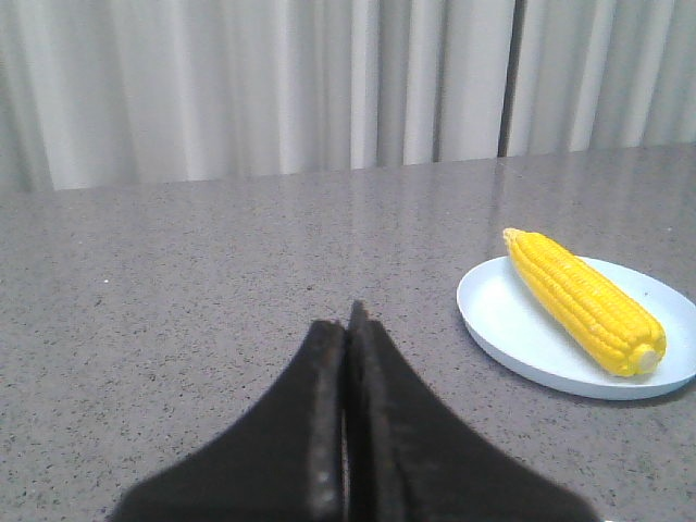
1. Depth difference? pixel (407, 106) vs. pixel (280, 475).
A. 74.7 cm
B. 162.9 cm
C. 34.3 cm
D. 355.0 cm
A
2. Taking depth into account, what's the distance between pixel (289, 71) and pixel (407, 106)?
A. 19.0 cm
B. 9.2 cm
A
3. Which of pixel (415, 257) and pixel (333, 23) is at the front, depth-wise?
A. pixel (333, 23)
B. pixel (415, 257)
B
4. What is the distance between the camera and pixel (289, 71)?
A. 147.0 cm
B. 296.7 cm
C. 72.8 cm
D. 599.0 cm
C
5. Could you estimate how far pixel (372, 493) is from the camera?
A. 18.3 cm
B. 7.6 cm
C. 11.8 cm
B
